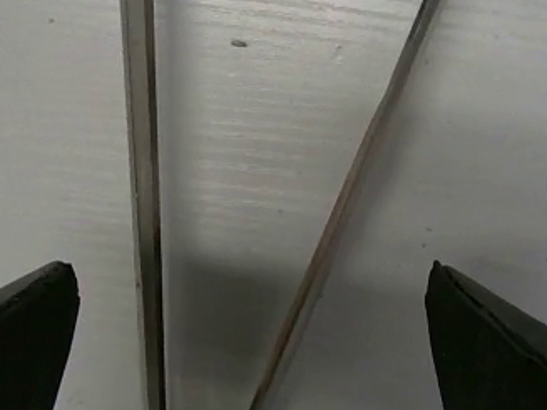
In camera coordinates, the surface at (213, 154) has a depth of 18.6 cm.
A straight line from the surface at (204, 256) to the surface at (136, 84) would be 5.3 cm long.
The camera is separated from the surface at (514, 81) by 17.2 cm.
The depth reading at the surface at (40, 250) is 20.0 cm.
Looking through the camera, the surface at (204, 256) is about 19.4 cm away.
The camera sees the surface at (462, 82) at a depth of 17.4 cm.
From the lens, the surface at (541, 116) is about 17.3 cm away.
